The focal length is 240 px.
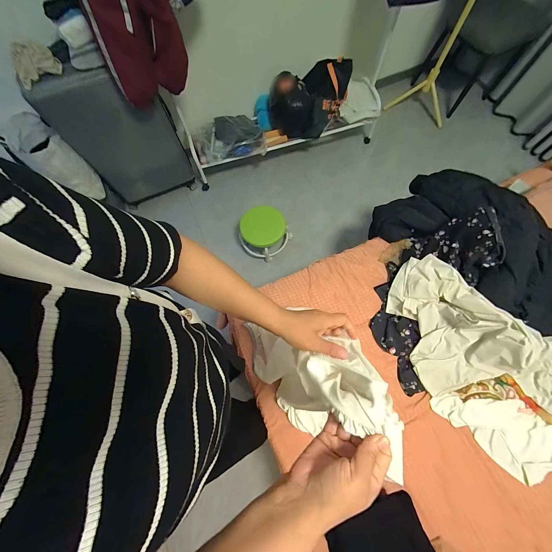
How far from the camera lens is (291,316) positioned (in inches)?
14.33

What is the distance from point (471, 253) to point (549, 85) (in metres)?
1.781

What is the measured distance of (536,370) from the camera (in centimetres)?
63.8

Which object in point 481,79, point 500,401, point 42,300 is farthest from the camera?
point 481,79

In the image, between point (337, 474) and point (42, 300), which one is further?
point (337, 474)

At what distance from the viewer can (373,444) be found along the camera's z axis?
0.261 metres

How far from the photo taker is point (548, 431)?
2.182 ft

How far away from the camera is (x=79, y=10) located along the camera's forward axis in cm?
84.3

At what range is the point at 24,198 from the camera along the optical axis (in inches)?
6.62

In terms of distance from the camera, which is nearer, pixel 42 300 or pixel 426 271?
pixel 42 300

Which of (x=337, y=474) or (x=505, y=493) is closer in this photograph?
(x=337, y=474)

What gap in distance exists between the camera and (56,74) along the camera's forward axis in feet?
3.226

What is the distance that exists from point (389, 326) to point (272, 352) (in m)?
0.396

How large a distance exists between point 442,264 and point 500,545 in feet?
2.476

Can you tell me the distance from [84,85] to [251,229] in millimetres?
942

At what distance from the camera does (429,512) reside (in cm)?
63.4

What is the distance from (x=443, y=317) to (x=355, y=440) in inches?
24.66

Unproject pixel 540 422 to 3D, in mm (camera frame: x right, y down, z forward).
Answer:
(751, 418, 670)

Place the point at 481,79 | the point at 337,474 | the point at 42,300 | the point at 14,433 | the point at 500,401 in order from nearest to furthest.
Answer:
the point at 14,433, the point at 42,300, the point at 337,474, the point at 500,401, the point at 481,79

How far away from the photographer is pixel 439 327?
727mm

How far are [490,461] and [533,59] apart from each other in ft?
7.478

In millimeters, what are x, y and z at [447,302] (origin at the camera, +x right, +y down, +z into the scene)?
(523, 80, 720)

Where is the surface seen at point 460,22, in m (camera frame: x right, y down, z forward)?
(1.020, -1.400, 1.300)
